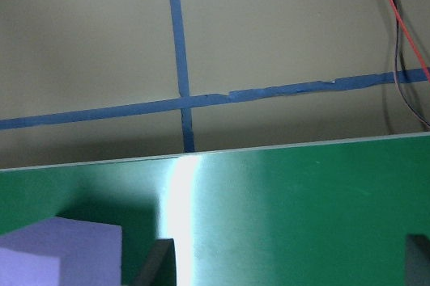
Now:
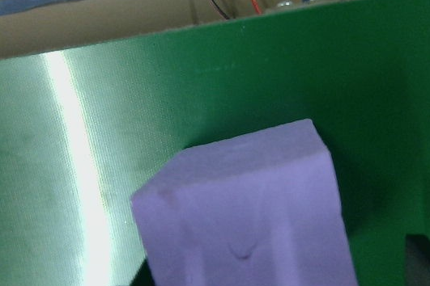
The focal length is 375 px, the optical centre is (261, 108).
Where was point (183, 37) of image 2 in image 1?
[413, 141]
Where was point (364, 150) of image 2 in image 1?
out of view
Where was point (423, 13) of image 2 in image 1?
out of view
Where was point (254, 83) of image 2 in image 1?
out of view
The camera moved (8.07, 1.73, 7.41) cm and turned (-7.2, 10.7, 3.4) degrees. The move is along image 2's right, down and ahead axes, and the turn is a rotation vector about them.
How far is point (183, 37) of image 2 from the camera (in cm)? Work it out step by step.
Same point in image 1: (413, 141)
Lens distortion: small
Corrected for the turn = (413, 141) rotated by (7.2, -10.7, -3.4) degrees = (336, 87)
Parallax in x = 336 − 183 = 153 px
Pixels from centre = 336 − 261 = 75 px
Depth = (focal length × move right − pixels from centre × move ahead) ÷ parallax = (375 × 8.07 − 75 × 7.41) ÷ 153 = (3026.25 − 555.75) ÷ 153 = 2470.5 ÷ 153 = 16.1 cm
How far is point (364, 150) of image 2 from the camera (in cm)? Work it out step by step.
Same point in image 1: out of view, so can't triangulate
Estimated depth ≈ 16.1 cm
